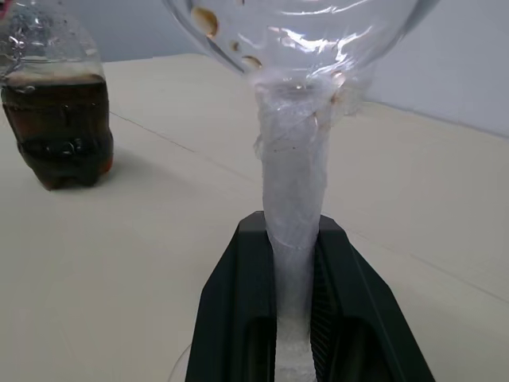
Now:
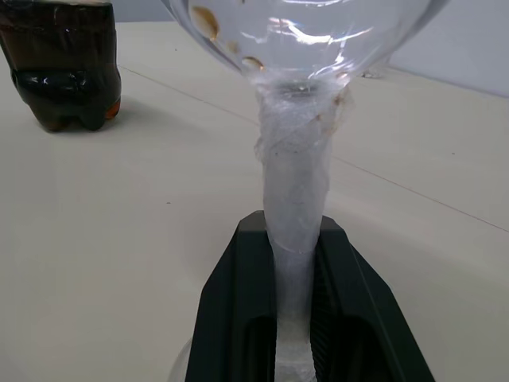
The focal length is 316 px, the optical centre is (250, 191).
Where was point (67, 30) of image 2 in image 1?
[66, 106]
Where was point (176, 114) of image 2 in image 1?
[163, 165]
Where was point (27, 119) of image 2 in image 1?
[29, 177]
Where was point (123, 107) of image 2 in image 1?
[115, 161]
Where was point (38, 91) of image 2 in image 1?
[40, 157]
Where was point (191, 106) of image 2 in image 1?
[177, 155]
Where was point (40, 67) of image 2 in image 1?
[42, 138]
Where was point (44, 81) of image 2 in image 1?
[46, 149]
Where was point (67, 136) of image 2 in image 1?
[66, 193]
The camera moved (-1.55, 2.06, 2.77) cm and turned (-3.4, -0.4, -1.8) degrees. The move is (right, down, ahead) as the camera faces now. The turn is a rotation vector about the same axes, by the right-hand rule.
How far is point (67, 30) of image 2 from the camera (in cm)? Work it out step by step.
Match in image 1: (66, 106)
Lens distortion: small
Corrected for the turn = (66, 106) rotated by (3.4, 0.4, 1.8) degrees = (69, 80)
Parallax in y = 80 − 30 = 50 px
Pixels from centre = 80 − 191 = -111 px
Depth = (focal length × move down − pixels from centre × move ahead) ÷ parallax = (316 × 2.06 − (-111) × 2.77) ÷ 50 = (650.96 − (-307.47)) ÷ 50 = 958.43 ÷ 50 = 19.2 cm
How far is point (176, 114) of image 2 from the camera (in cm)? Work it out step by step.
Match in image 1: (163, 165)
Lens distortion: small
Corrected for the turn = (163, 165) rotated by (3.4, 0.4, 1.8) degrees = (166, 143)
Parallax in y = 143 − 114 = 29 px
Pixels from centre = 143 − 191 = -48 px
Depth = (focal length × move down − pixels from centre × move ahead) ÷ parallax = (316 × 2.06 − (-48) × 2.77) ÷ 29 = (650.96 − (-132.96)) ÷ 29 = 783.92 ÷ 29 = 27.0 cm
